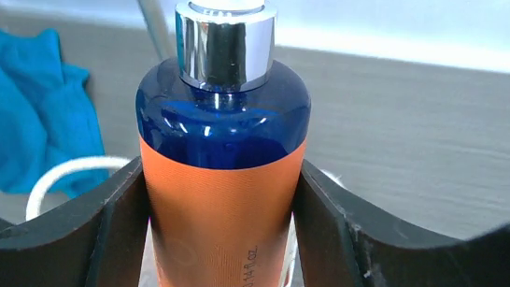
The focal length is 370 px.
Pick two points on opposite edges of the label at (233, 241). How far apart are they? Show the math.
Real size ≈ 4.8 cm
Edges: (153, 240), (285, 243)
Apparent size = √((285 - 153)² + (243 - 240)²) = 132 px
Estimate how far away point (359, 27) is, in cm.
60.0
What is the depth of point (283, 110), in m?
0.104
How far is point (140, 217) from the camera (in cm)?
12.6
